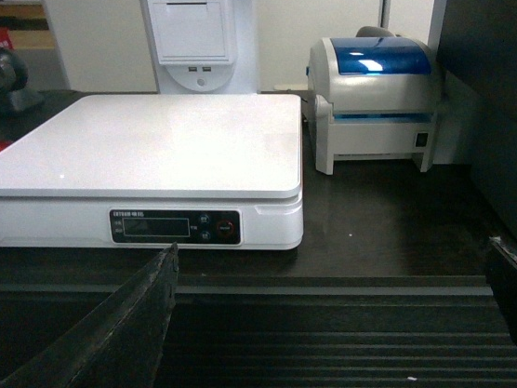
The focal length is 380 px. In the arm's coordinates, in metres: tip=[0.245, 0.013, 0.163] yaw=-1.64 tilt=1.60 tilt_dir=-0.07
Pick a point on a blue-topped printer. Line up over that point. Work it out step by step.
Blue-topped printer: pixel (375, 87)
Going straight down, the gripper lands: below the picture
Error right in the picture ≈ 0.089 m
Error up in the picture ≈ 0.407 m
Picture right, in the arm's axes = (cos(yaw), sin(yaw)) = (cos(-1.64), sin(-1.64)) = (-0.069, -0.998)
Picture up, in the arm's axes = (-sin(yaw), cos(yaw)) = (0.998, -0.069)
Move = error right × picture right + error up × picture up = 0.089 × (-0.069, -0.998) + 0.407 × (0.998, -0.069) = (0.400, -0.117) m
New position = tip + move = (0.245, 0.013) + (0.400, -0.117) = (0.645, -0.104) m
Length of the move = √(0.400² + (-0.117)²) = 0.417 m
Lined up to begin with (within 0.02 m)? 0.417 ≥ 0.02, so no
